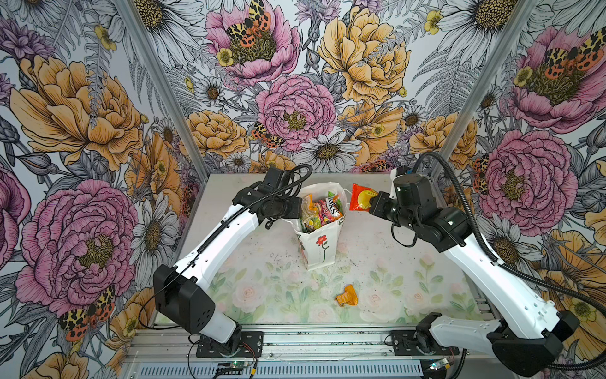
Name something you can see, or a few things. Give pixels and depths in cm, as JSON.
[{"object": "white slotted cable duct", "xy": [406, 368], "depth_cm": 72.3}, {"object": "small orange snack packet", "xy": [349, 297], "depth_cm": 83.8}, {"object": "small green circuit board", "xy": [435, 365], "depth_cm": 72.9}]
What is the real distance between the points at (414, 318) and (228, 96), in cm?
105.8
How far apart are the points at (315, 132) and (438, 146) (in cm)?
60.2
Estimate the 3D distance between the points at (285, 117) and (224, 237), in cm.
68.9
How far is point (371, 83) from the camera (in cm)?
92.3
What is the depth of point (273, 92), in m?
0.937
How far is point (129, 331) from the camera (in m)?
0.744
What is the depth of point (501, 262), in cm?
42.7
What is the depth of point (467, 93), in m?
0.957
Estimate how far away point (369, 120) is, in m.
1.040
